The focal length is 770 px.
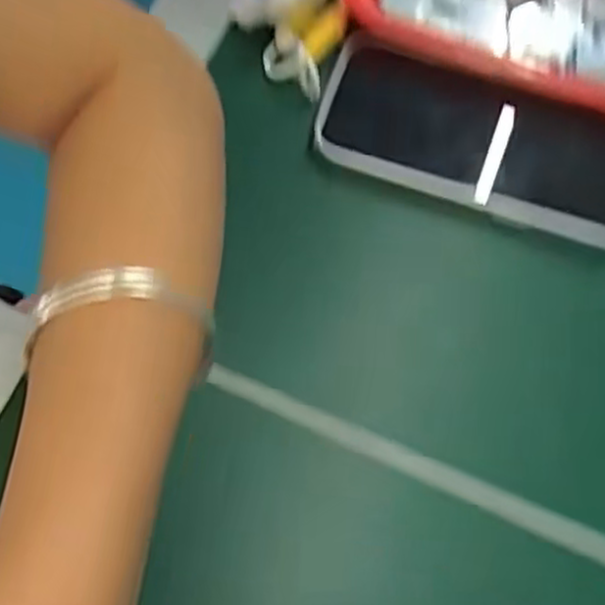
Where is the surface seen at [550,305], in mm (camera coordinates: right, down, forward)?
(113, 1, 368)

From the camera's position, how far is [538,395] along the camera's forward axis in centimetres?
38.5

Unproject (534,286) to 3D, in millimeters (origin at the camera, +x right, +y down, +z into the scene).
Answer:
(106, -8, 367)

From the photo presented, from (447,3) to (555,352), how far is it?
18.0 cm

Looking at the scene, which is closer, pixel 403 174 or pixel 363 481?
pixel 363 481

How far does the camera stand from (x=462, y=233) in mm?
363

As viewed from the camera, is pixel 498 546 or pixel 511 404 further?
pixel 511 404

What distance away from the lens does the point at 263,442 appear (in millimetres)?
321

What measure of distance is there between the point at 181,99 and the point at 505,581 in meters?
0.225

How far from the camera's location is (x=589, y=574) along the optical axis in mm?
315

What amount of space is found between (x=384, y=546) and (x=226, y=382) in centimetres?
9.0

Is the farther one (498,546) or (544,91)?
(544,91)

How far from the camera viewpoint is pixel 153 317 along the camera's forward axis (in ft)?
0.786

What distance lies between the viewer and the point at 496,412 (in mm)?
393

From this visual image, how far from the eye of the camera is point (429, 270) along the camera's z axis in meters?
0.375

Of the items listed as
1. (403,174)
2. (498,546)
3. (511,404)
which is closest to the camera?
(498,546)

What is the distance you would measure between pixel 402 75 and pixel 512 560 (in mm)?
219

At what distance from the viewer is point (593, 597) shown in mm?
314

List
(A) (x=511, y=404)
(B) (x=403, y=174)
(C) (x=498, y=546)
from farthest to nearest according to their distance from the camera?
(A) (x=511, y=404) > (B) (x=403, y=174) > (C) (x=498, y=546)

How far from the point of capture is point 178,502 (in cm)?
32.2

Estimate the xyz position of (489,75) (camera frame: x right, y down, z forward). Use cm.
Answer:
(8.9, -10.9, 37.2)

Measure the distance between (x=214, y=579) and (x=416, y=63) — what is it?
0.249 metres

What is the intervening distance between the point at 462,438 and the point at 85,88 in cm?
24.7
